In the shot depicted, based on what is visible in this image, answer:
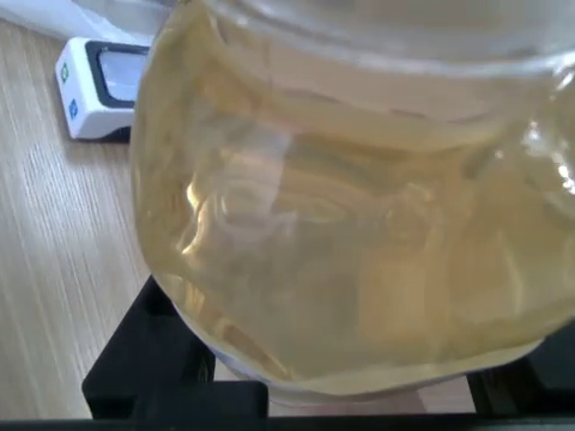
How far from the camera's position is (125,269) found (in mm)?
392

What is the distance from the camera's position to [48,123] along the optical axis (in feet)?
1.328

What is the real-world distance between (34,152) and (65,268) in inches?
4.80

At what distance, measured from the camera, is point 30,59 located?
422 mm

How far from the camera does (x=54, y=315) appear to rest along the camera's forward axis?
13.31 inches

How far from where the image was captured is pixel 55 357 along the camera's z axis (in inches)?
12.86

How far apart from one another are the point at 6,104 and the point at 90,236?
15.5 cm

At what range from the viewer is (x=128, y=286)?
38.7 centimetres

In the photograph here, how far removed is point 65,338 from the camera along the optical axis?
1.103 ft

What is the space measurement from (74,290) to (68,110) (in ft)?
0.614

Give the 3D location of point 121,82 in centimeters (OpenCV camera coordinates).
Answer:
(-17.3, -14.0, 41.0)

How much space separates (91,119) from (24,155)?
0.070m

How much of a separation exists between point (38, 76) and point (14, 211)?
6.36 inches

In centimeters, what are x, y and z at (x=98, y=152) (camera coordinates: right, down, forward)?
(-20.4, -6.8, 42.6)

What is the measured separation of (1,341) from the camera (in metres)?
0.309

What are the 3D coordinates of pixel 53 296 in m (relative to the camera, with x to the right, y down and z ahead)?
(-0.204, 0.071, 0.344)

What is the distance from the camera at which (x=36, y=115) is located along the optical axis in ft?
1.314
